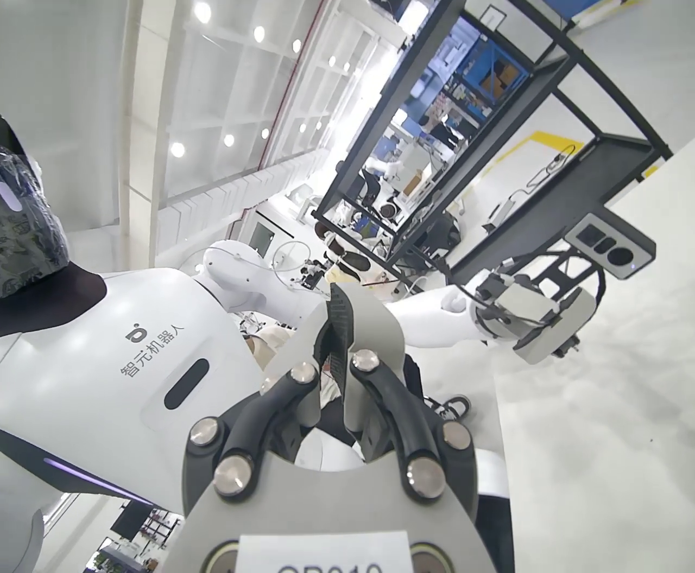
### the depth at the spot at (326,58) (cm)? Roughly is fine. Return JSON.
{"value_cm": 428}

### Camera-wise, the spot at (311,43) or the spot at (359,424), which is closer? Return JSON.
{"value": "spot at (359,424)"}

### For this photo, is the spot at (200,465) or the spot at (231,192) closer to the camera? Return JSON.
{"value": "spot at (200,465)"}

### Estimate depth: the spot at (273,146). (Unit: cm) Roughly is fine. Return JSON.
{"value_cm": 465}

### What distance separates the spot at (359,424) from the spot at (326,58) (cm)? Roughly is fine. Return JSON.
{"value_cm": 570}

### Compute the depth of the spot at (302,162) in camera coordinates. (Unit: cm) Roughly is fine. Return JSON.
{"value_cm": 510}

